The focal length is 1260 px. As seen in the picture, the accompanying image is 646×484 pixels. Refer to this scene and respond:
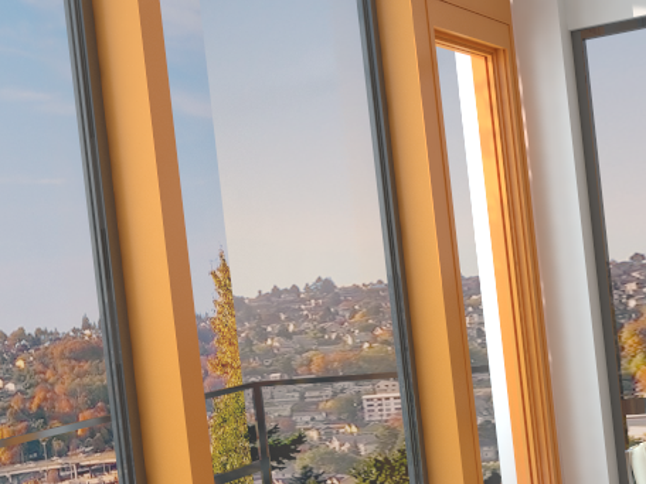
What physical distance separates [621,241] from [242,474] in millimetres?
3036

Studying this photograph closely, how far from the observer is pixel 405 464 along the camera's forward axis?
5.31 meters

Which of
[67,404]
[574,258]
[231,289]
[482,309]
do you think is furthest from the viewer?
[574,258]

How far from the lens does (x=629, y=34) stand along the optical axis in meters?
6.48

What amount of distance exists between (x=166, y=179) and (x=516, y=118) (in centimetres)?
311

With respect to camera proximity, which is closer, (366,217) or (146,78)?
(146,78)

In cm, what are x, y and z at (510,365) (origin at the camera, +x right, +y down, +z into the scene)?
(94, 62, 625)

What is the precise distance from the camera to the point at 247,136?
450 cm

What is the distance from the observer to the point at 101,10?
375 centimetres

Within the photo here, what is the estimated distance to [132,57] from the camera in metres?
3.70

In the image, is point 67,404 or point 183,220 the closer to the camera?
point 67,404

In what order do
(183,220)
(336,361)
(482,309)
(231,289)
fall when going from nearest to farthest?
(183,220) < (231,289) < (336,361) < (482,309)

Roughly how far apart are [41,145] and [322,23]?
185cm

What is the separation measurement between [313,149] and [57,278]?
1.62 metres

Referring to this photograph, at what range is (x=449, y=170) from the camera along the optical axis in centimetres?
584

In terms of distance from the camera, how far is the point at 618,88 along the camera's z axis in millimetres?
6512

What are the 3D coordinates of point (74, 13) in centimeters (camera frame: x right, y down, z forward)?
(-73, -67, 371)

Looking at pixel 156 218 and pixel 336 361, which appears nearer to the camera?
pixel 156 218

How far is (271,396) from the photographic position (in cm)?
444

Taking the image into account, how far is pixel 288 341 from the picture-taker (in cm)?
458

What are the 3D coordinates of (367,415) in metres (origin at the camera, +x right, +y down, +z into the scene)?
(0.18, 0.70, 5.05)

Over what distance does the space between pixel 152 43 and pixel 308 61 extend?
4.31 ft

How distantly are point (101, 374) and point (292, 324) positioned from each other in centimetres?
112
